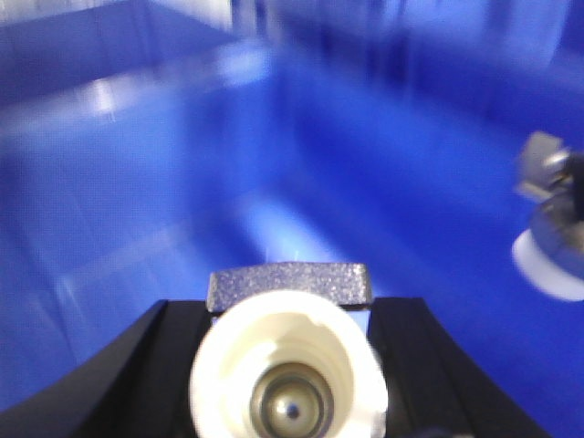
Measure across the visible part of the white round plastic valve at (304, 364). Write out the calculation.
Actual size ≈ 3.7 cm
Opposite edges: (193, 364), (379, 364)
Apparent size = 379 − 193 = 186 px
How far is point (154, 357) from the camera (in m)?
0.09
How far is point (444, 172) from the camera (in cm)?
34.9
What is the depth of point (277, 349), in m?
0.10
